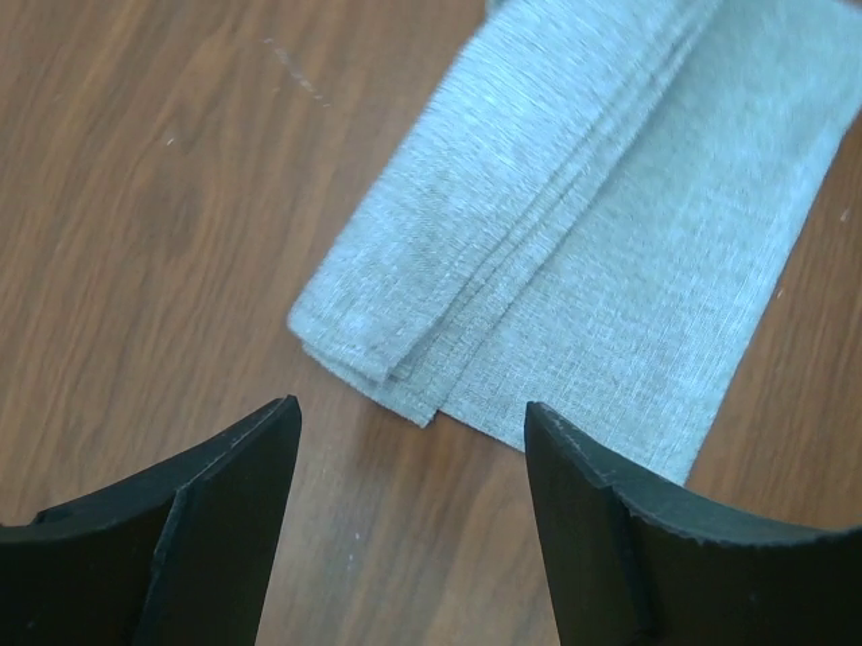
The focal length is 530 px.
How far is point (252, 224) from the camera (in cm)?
24.1
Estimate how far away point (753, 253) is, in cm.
23.6
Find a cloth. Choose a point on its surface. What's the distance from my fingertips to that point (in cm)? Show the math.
Where the fingertips would meet: at (410, 414), depth ≈ 14.8 cm
Cloth: at (573, 238), depth ≈ 23.6 cm
Forward = object depth - fingertip depth = 23.6 - 14.8 = 8.8 cm
Right of the fingertips ≈ 6.8 cm
Down from the fingertips ≈ -6.4 cm
Total distance = √(forward² + right² + down²) = √(8.8² + 6.8² + (-6.4)²) = 12.8 cm
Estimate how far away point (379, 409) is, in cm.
23.6
